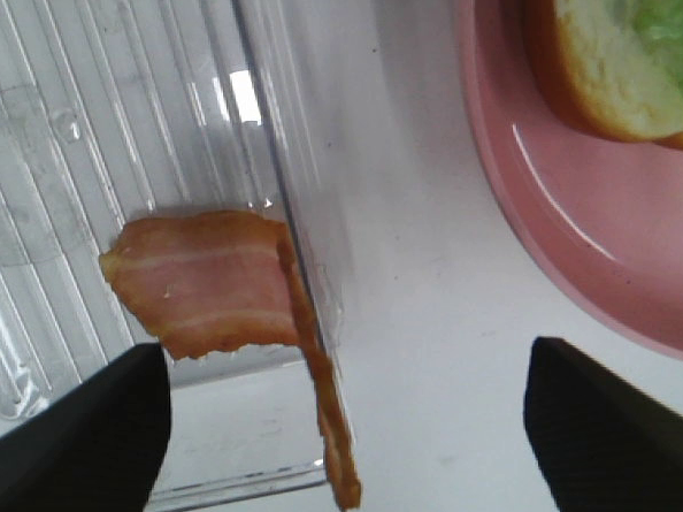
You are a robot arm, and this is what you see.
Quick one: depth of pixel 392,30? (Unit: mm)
161 millimetres
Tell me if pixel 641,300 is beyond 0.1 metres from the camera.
Yes
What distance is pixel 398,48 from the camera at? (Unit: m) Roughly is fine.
0.16 metres
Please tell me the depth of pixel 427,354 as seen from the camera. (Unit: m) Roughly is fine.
0.20 metres
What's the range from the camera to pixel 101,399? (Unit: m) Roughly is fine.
0.09 metres
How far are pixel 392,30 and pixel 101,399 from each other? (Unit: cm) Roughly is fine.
12 centimetres
